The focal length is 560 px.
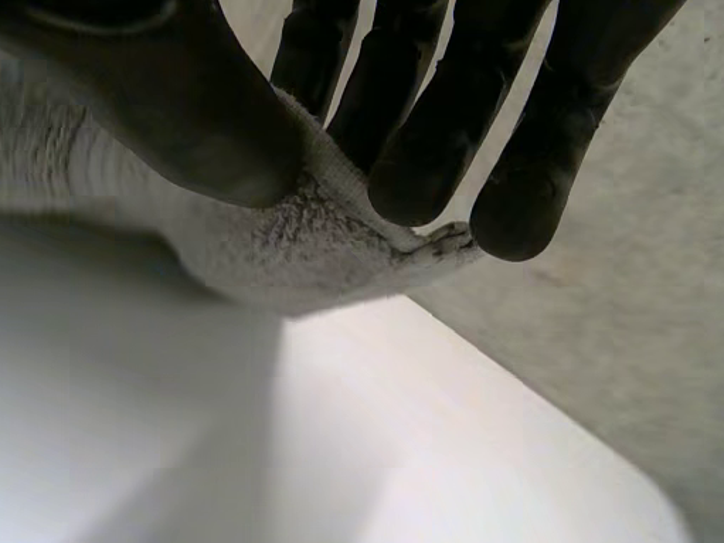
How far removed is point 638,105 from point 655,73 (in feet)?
0.104

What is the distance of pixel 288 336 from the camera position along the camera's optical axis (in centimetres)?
43.0

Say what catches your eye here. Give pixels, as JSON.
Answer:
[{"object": "towel", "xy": [315, 243]}]

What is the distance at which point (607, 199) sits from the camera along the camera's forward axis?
562 mm

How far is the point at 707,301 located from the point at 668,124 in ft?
0.575

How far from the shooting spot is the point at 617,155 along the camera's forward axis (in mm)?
551

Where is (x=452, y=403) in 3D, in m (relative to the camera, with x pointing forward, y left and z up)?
(0.504, -0.080, -0.117)

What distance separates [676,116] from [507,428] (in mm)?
330

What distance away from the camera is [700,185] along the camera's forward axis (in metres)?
0.535

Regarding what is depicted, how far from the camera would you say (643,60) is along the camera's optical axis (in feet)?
1.729

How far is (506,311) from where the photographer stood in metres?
0.615

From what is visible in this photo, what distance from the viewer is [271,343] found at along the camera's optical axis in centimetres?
40.6

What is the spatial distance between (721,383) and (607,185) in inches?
8.89

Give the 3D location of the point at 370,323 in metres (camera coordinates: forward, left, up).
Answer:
(0.533, -0.008, -0.050)

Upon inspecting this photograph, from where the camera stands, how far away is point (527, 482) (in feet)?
1.501
